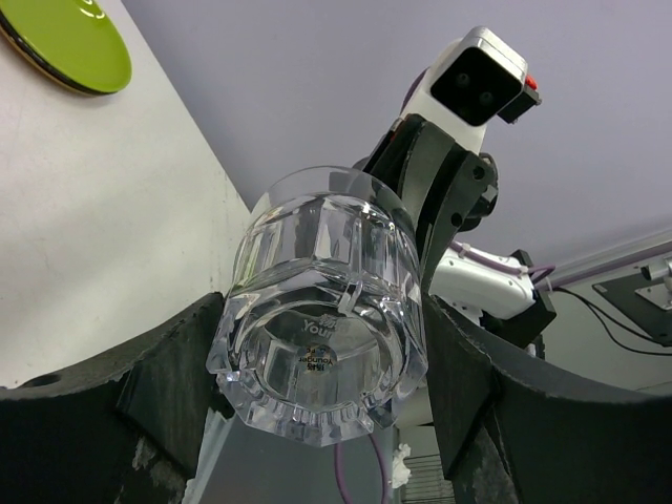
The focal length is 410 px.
Estimate how far from the lens the point at column 134, row 291 is. [cm] Return JSON. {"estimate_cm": 42.0}
How far is the point at column 154, row 461 from me, looking through this camera? [cm] Return JSON. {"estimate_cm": 9.1}
Tell me how far into the scene the point at column 180, row 89 sits, measured from the camera. [cm] Return JSON. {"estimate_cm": 68.0}
Tell me if the point at column 643, row 329 is nearer to the camera than 100 centimetres. Return JSON. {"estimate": true}
